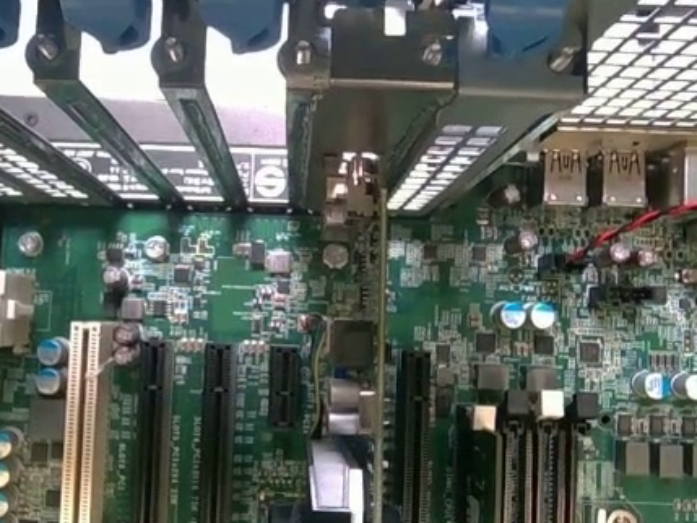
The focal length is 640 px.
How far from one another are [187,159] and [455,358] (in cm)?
10.6

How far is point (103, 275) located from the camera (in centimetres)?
20.3

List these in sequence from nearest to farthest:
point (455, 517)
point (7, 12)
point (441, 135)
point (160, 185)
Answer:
point (7, 12) < point (441, 135) < point (160, 185) < point (455, 517)

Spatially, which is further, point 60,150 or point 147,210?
point 147,210

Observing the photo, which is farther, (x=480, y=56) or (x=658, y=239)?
(x=658, y=239)

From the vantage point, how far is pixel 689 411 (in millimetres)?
215

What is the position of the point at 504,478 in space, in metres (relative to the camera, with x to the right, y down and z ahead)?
(0.047, 0.066, 0.197)

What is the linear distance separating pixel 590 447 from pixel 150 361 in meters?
0.14

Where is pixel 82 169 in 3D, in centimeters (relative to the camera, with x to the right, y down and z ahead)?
(-7.0, -2.4, 16.3)

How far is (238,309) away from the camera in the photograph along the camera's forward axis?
207 mm

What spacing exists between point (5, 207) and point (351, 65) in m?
0.15

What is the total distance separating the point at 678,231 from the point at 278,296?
132mm

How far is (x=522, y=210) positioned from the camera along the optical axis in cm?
21.6

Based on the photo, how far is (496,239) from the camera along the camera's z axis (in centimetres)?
21.6

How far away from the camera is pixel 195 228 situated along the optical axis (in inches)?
8.22

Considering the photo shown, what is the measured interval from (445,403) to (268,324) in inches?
2.47

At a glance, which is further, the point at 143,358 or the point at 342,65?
the point at 143,358

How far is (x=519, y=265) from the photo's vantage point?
216 mm

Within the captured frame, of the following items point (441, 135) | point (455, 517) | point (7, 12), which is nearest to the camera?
point (7, 12)

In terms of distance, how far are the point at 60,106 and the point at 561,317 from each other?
16.6cm

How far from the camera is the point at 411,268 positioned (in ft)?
0.70

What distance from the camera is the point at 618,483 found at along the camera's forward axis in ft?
0.69

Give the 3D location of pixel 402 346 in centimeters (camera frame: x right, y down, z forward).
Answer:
(1.7, 2.8, 21.0)
